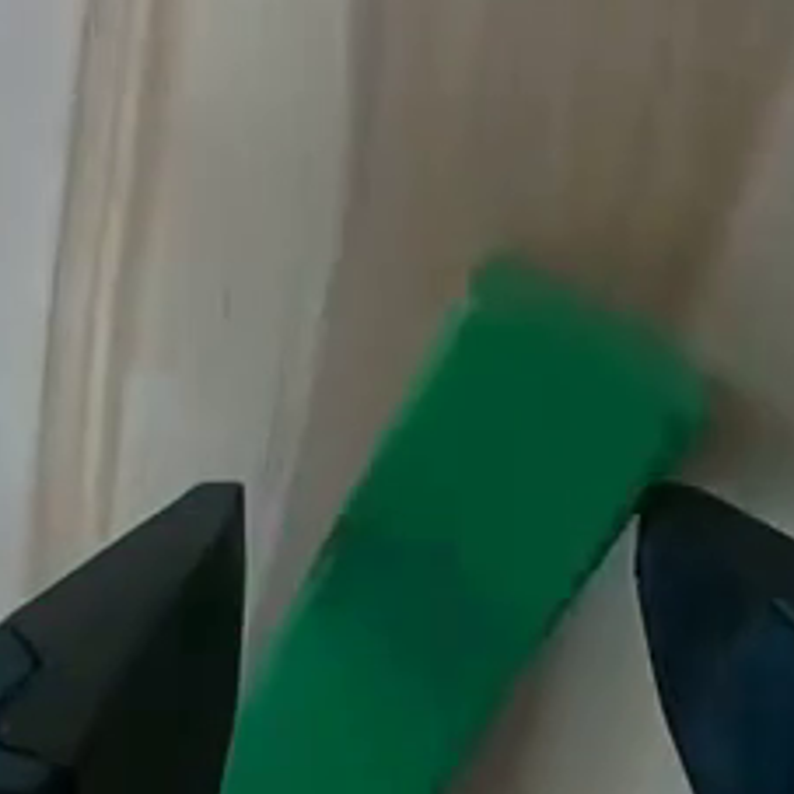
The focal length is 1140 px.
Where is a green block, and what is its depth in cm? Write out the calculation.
Position in the image: (459, 578)
Edges: (333, 523), (543, 643)
Span in the image = √((543 - 333)² + (643 - 523)²) = 242 px
Real span ≈ 2.4 cm
Depth = focal length · real span / span in the image = 1140 · 2.4 / 242 = 11.3 cm
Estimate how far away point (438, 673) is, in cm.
11.5
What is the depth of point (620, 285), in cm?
11.2
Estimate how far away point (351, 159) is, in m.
0.12
